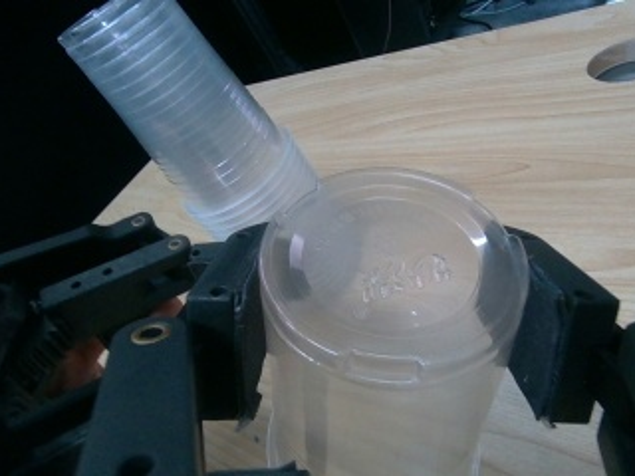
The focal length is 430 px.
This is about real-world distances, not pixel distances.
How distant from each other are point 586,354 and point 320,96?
448 mm

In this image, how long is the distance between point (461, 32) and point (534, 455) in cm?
190.7

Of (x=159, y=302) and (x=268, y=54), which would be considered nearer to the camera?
(x=159, y=302)

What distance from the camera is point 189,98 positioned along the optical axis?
19.0 centimetres

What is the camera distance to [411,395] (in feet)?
0.244

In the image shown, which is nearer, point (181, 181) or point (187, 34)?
point (187, 34)

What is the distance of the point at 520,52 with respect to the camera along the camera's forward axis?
34.7 centimetres

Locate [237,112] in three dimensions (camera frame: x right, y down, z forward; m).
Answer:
(-0.037, -0.059, 0.204)

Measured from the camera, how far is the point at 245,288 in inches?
3.02

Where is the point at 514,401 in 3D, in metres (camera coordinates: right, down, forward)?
(0.083, 0.069, 0.178)

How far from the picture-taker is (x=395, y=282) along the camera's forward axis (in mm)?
85

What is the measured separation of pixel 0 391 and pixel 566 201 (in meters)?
0.256

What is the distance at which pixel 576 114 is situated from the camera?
27.0cm

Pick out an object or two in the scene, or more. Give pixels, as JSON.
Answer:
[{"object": "single clear plastic cup", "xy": [383, 268]}]

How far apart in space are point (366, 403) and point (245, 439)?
0.180 metres

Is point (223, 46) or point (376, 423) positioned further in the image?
point (223, 46)

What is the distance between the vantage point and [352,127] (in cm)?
39.9

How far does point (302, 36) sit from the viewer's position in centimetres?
164.0
